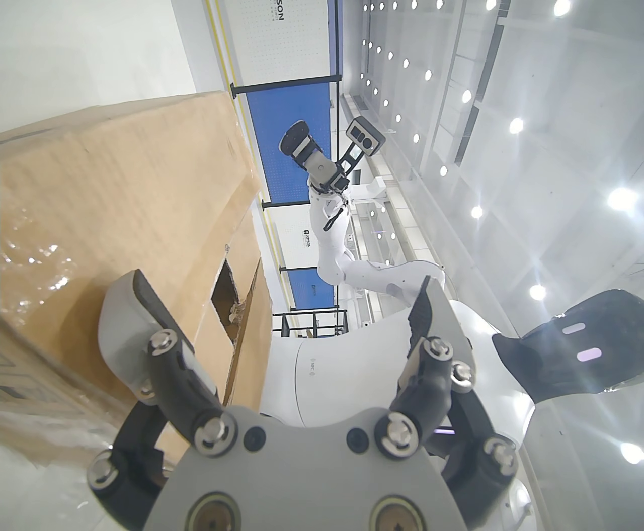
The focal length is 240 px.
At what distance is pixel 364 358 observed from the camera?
508mm

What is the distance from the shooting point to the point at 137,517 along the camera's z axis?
0.178 feet

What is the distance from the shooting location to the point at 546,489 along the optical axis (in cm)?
297.1

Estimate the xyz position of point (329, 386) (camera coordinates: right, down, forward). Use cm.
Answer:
(4.5, 24.3, 49.7)

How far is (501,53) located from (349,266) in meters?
5.385

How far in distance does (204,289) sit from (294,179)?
3251mm

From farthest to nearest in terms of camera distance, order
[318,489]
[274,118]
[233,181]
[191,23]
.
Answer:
[274,118]
[191,23]
[233,181]
[318,489]

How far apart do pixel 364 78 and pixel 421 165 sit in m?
2.656

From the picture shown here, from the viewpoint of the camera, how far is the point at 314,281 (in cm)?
420.3

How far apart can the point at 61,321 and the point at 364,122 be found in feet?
1.591

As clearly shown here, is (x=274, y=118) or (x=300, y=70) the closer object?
(x=300, y=70)

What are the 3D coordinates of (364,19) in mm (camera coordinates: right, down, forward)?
(1240, -5479, 4921)

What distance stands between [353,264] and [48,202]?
0.716 m

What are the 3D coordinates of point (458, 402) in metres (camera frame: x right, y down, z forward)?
(0.048, 0.043, 0.075)

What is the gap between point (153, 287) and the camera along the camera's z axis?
0.127m

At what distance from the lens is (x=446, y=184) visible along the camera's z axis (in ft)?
16.366

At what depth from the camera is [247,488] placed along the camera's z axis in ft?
0.154

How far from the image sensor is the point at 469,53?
385.4cm

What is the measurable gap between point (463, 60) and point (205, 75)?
15.379 feet

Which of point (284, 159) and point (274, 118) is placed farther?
point (284, 159)

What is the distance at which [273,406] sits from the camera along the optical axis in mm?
494

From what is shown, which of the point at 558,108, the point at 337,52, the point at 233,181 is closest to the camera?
the point at 233,181

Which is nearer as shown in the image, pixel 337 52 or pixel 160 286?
pixel 160 286
